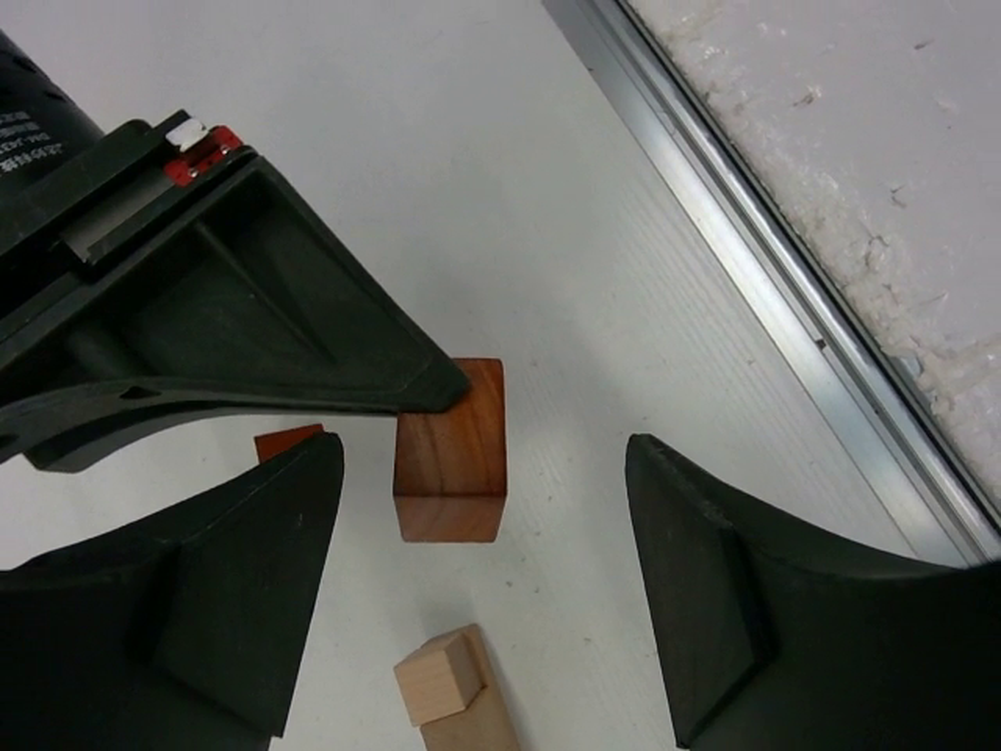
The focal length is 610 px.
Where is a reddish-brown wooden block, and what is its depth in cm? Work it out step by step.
Location: (449, 477)
Opposite edges: (396, 450), (505, 450)
Size in the image = 505 - 396 = 109 px
Physical size: about 2.9 cm
Depth = focal length * physical size / size in the image = 610 * 2.9 / 109 = 16.2 cm
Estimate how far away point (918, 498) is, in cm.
29.6
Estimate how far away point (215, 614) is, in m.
0.090
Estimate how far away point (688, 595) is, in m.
0.103
